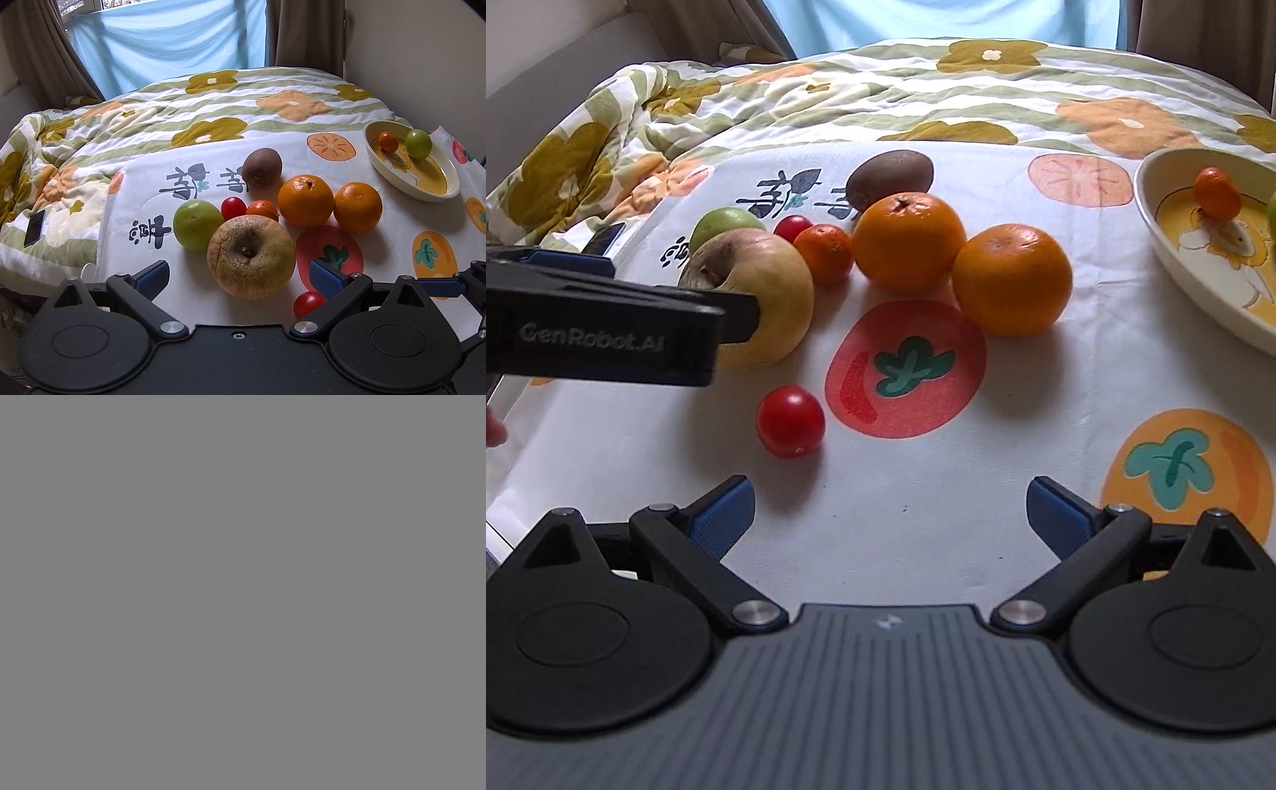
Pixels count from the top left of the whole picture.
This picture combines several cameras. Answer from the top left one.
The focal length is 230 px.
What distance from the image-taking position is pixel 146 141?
0.72m

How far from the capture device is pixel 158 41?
108.6 cm

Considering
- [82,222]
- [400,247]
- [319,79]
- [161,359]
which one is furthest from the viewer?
[319,79]

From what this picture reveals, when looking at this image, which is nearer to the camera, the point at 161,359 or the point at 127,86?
the point at 161,359

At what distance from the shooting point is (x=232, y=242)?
6.71 inches

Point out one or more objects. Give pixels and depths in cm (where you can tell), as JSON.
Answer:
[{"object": "flowered quilt", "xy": [182, 116], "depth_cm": 82.7}, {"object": "kiwi", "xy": [261, 166], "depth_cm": 26.6}, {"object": "blue sheet", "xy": [170, 39], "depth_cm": 110.0}, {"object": "dark phone", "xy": [34, 228]}, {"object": "big blotchy apple", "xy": [251, 257], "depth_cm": 17.0}, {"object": "cream oval dish", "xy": [437, 194]}]

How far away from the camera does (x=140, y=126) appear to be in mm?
793

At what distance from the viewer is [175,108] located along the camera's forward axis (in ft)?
2.87

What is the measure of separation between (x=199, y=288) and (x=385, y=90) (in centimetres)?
133.4

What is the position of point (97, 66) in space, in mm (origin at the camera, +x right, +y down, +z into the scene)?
(-959, -975, 1075)

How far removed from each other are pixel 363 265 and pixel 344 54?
5.014 feet

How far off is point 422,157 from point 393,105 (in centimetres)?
94.1

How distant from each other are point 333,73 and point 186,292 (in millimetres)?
1635

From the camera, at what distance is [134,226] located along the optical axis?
257mm

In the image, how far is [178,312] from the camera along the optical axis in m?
0.19

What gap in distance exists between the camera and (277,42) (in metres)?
1.13

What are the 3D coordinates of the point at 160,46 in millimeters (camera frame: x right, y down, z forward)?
(-512, -1058, 1119)

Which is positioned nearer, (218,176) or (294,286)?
(294,286)
